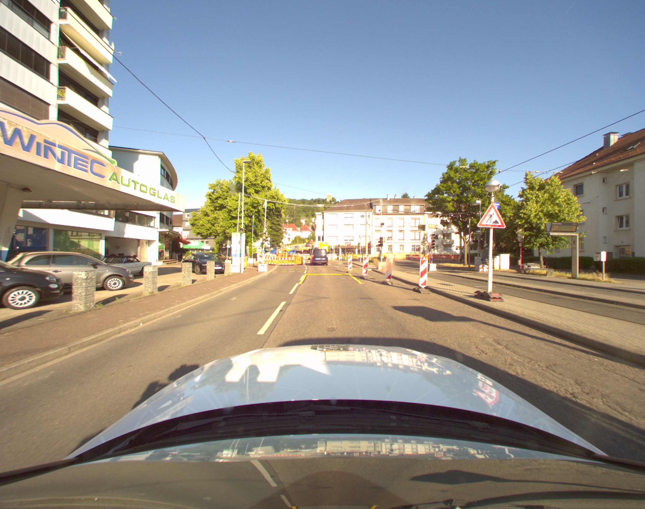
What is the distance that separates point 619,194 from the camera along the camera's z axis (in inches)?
905

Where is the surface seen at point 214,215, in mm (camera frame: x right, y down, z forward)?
(-22342, -7430, 47801)

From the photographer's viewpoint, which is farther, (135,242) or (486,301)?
(135,242)

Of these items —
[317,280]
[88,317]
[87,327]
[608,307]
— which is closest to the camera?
[87,327]

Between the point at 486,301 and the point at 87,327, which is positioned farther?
the point at 486,301

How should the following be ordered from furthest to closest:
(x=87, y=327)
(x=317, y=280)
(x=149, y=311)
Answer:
(x=317, y=280)
(x=149, y=311)
(x=87, y=327)

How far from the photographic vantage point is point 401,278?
44.0ft

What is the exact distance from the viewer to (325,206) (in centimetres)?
1977

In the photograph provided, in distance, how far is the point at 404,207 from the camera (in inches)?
2430

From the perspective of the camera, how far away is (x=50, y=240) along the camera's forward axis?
1546 cm

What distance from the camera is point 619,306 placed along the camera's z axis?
7.07 m

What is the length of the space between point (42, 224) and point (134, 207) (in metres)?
8.32

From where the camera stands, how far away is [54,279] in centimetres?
678

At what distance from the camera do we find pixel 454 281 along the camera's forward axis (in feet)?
43.8

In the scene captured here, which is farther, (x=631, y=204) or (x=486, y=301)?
(x=631, y=204)

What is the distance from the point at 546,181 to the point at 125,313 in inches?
981

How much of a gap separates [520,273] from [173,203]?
2318cm

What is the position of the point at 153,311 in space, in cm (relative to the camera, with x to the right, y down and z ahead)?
(-449, 150, 625)

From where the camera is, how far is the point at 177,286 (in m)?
10.5

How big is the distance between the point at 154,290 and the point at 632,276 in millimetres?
28452

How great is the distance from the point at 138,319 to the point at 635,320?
37.5 feet

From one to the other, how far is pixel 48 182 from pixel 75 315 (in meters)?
6.42

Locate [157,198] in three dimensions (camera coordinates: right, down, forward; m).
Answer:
(-7.32, -2.32, 10.43)
